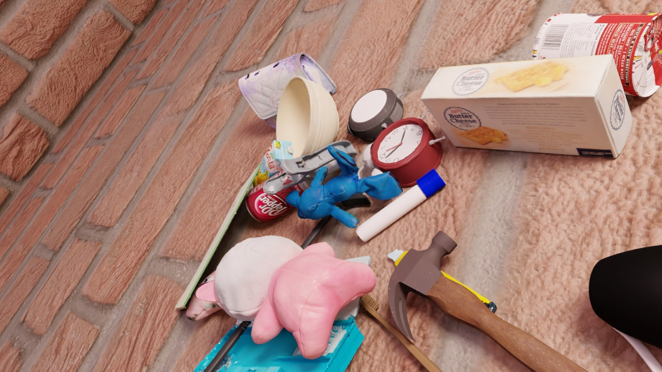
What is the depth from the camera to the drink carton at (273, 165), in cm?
81.9
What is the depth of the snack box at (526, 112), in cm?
55.4
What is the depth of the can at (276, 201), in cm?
78.8
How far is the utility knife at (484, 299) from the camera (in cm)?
54.6
